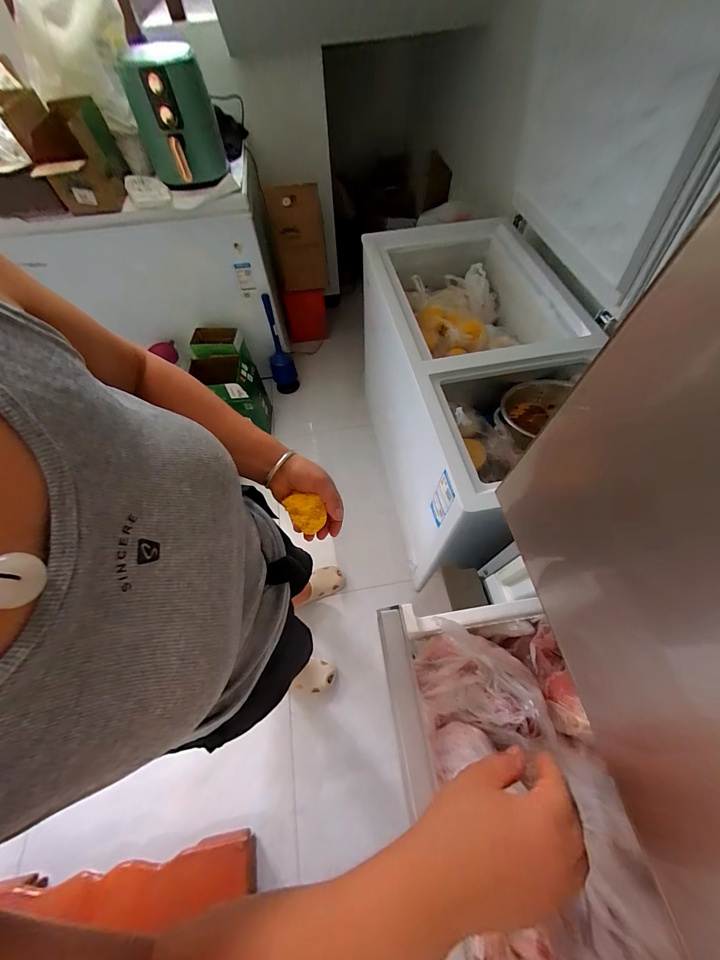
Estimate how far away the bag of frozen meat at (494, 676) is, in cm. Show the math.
Endpoints: (414, 662), (556, 734)
Real size ≈ 17.2 cm
Apparent size = sqrt((556 - 414)^2 + (734 - 662)^2) = 159 px
Focal length ≈ 330 px
Depth = focal length * real size / apparent size = 330 * 17.2 / 159 = 35.7 cm
